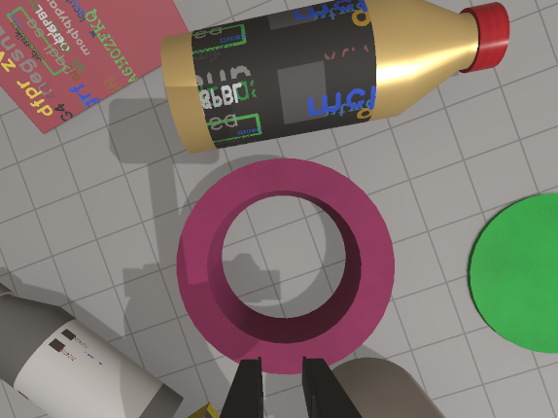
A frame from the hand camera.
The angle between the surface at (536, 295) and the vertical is 90 degrees.
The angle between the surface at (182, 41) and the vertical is 52 degrees.
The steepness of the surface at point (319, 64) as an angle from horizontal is 15 degrees.
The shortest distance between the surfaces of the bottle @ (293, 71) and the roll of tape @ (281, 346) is 0.5 inches.
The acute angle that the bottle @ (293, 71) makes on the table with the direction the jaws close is 8 degrees.
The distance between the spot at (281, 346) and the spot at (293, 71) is 5.2 inches.
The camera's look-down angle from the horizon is 89 degrees.
